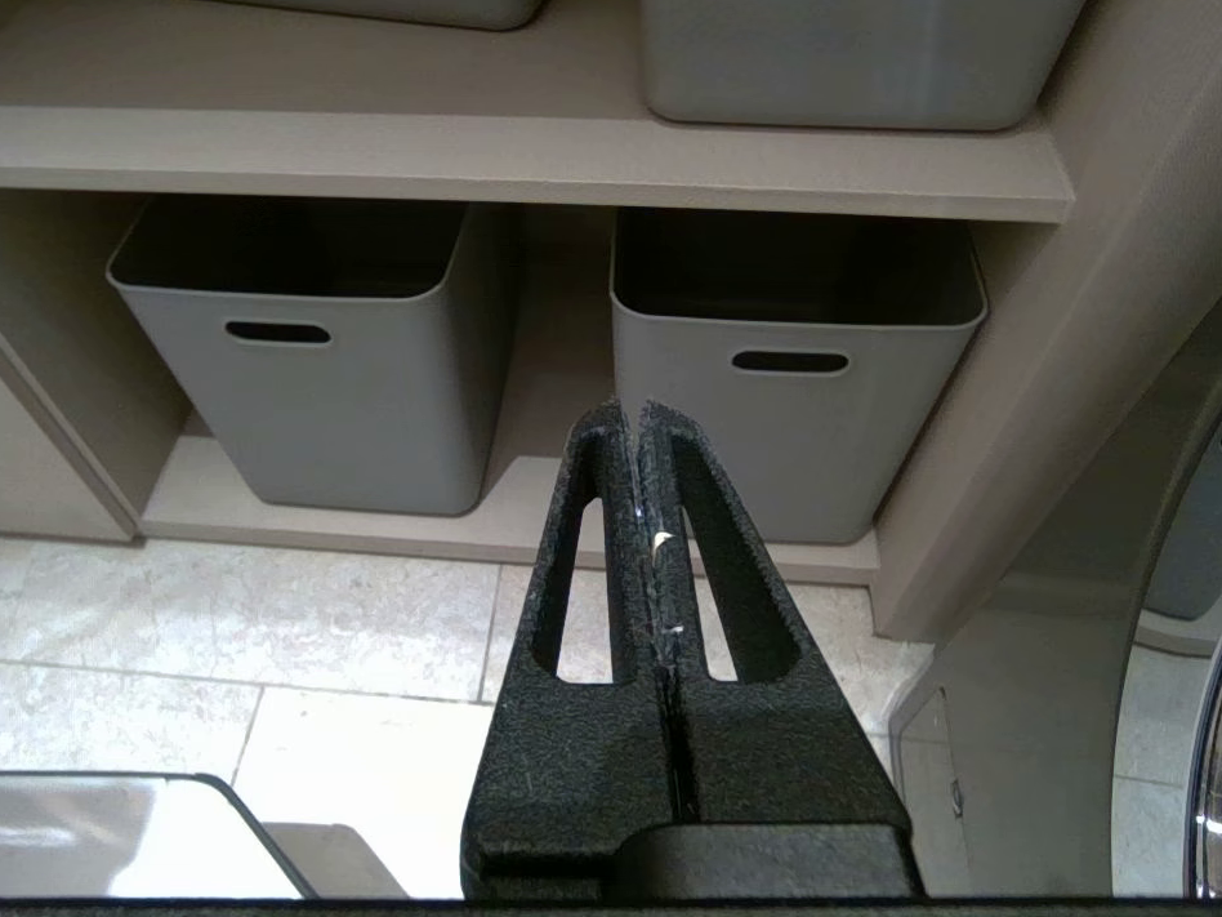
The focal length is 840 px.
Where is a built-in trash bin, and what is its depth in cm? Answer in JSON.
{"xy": [731, 347], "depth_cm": 57.0}
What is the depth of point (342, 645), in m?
0.779
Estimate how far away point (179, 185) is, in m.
0.507
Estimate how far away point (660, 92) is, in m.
0.488
